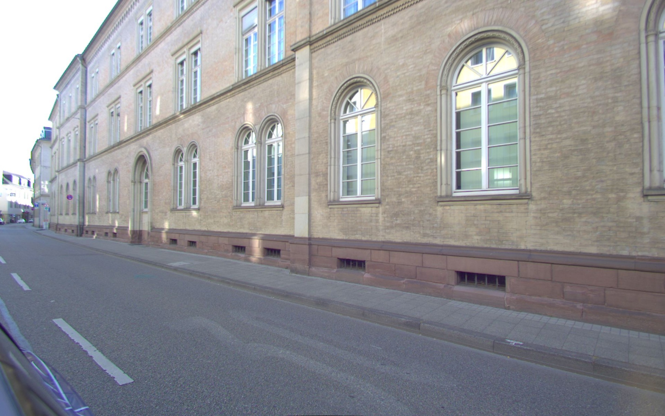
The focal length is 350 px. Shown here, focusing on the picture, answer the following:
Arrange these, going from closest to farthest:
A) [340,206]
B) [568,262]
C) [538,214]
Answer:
[568,262] < [538,214] < [340,206]

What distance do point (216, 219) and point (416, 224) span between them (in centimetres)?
841

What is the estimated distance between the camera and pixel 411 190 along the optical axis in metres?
6.84

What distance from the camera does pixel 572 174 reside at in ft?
16.5

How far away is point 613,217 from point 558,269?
978mm

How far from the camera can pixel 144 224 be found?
19236mm

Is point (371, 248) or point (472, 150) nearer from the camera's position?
point (472, 150)

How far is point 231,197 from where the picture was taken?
12144mm

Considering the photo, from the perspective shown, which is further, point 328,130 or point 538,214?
point 328,130

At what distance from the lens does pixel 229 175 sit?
1234 cm

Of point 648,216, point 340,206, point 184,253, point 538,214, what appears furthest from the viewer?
point 184,253

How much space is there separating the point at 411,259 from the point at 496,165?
2.25m

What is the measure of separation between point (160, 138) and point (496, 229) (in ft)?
52.3

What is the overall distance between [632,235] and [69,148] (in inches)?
1530

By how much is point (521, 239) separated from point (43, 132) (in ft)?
239

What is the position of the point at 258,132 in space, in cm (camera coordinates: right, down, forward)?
(-220, -233, 1110)

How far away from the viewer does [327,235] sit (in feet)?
27.8

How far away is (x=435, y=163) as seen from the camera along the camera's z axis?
6.53 metres

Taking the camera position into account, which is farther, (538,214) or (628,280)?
(538,214)

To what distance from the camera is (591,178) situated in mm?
4884

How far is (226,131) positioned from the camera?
40.9 feet

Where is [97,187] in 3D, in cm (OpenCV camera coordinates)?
(-1665, -135, 2498)

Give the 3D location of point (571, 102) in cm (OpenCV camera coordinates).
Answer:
(360, -150, 510)
